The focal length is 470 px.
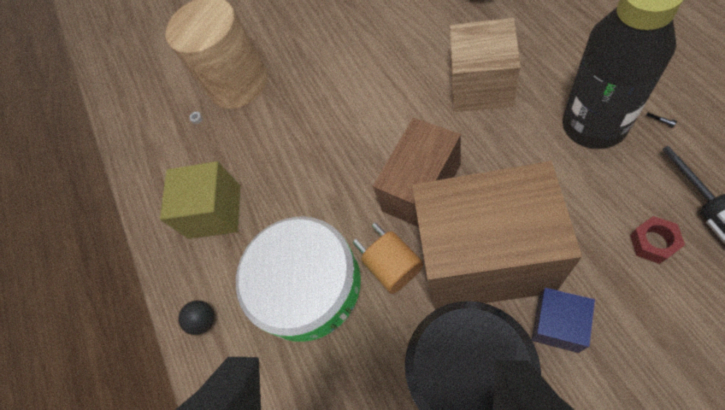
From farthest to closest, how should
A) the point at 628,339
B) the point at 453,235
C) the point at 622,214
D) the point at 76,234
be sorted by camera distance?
the point at 76,234, the point at 622,214, the point at 628,339, the point at 453,235

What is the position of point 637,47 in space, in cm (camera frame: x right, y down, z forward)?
(15.7, -9.0, 26.8)

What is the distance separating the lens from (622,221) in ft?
1.08

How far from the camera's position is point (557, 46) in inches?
15.74

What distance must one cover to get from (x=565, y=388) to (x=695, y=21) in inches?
12.41

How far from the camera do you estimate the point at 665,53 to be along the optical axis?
272 millimetres

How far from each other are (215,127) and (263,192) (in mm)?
90

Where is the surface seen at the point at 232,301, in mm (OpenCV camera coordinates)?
(-99, 73, 359)

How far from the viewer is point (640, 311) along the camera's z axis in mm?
303

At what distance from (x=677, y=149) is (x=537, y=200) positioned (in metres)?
0.16

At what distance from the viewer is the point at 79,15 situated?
0.54m

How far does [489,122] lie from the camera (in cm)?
38.2

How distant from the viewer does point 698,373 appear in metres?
0.28

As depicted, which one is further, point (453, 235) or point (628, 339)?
point (628, 339)

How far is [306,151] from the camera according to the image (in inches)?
15.90

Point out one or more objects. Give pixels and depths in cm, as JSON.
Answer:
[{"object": "charger", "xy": [390, 260], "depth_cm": 32.4}, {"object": "cube", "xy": [563, 320], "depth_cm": 28.2}, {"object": "can", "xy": [462, 355], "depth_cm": 18.6}, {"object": "block", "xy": [495, 235], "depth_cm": 26.1}, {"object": "ball", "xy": [196, 317], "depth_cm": 33.4}, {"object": "nut", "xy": [663, 231], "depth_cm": 31.4}]

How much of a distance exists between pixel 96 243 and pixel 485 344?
1404 millimetres
